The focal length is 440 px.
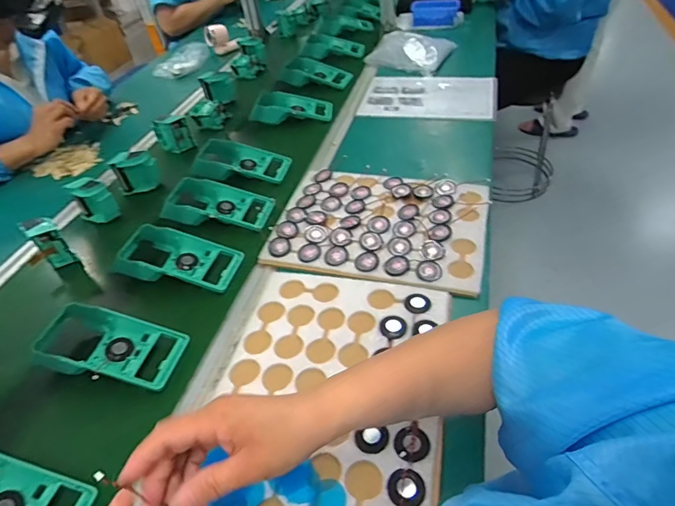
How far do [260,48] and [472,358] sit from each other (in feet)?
3.973

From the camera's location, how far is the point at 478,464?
0.417 metres

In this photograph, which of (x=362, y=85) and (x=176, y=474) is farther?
(x=362, y=85)

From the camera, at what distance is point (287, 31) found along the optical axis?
1471 mm

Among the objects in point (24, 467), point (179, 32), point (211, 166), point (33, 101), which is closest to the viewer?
point (24, 467)

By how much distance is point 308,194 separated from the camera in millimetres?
766

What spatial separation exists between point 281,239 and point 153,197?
375 millimetres

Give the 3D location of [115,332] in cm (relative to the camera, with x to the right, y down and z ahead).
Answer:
(-29.8, 10.7, 58.7)

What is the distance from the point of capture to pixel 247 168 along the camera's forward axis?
0.855 meters

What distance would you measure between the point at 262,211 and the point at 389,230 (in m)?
0.227

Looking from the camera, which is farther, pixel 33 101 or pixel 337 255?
pixel 33 101

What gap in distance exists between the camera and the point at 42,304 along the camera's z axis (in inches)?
26.50

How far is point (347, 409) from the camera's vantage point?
0.320m

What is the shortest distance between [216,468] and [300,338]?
9.86 inches

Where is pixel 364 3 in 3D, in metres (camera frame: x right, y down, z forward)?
(0.096, -0.905, 1.581)

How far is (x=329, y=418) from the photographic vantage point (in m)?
0.311

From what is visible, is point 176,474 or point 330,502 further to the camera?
point 330,502

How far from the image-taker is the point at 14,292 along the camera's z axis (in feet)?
2.277

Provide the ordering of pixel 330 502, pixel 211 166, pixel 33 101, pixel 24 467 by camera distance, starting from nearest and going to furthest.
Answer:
pixel 330 502 → pixel 24 467 → pixel 211 166 → pixel 33 101

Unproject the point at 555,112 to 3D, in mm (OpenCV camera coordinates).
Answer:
(842, -543, 1684)

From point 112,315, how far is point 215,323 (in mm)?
132

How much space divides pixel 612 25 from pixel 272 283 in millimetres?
1704

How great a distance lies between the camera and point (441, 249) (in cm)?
64.7
